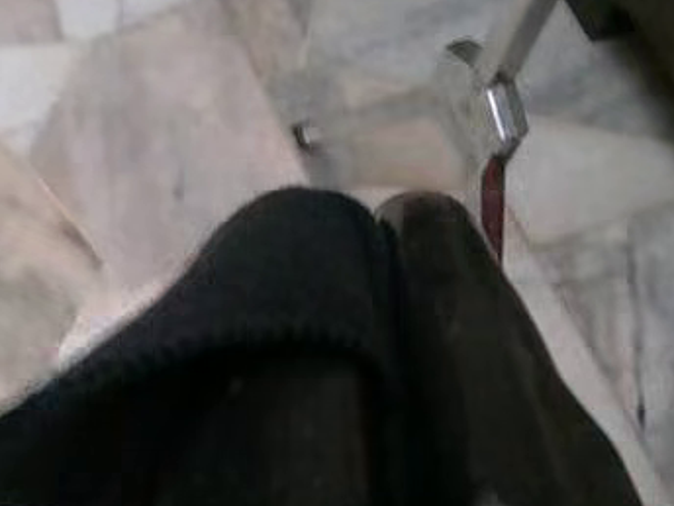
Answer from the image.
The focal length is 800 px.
Prompt: Please verify whether the lens is less than 390 mm from point (165, 69). Write 1 for yes and 0 for no.
Response: 0

Prompt: What is the depth separation between point (4, 232) and point (567, 157), the farther of the two (mm)?
Response: About 144 mm

Prompt: Next, the distance between point (663, 432) and point (584, 326). Use mm.
Response: About 128 mm

